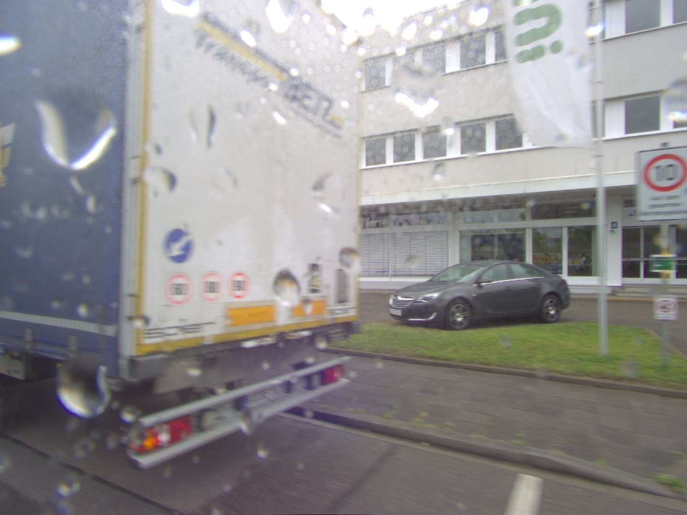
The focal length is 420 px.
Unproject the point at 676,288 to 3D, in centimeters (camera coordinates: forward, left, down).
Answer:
(1522, -1152, 104)

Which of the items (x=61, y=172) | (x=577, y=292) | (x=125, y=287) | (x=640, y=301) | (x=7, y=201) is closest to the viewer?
(x=125, y=287)

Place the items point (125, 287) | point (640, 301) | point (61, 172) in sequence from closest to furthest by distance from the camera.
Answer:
point (125, 287), point (61, 172), point (640, 301)

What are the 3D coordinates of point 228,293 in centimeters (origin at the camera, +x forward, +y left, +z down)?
(273, 75, 23)

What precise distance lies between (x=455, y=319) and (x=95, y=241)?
25.7ft

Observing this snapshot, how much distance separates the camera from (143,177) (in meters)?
2.13

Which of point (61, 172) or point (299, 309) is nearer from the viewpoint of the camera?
point (61, 172)

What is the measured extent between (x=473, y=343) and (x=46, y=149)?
21.8ft

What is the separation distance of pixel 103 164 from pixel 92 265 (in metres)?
0.55

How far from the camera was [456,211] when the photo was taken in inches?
754

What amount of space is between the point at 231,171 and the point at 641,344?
7731 millimetres

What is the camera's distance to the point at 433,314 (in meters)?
8.95

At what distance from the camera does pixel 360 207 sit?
13.7ft

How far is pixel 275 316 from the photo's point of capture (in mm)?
3064

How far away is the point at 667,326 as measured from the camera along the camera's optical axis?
9906 millimetres

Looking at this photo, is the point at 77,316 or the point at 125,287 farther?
the point at 77,316

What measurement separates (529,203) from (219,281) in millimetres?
17602

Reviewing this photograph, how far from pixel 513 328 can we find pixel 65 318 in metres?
8.39

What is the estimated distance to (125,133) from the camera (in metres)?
2.24

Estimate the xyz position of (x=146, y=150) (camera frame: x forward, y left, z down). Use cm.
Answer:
(217, 103, -54)

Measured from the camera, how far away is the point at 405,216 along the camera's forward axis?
23587 millimetres

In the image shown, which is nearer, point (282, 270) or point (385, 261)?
point (282, 270)

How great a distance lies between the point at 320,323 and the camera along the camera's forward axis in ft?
12.2
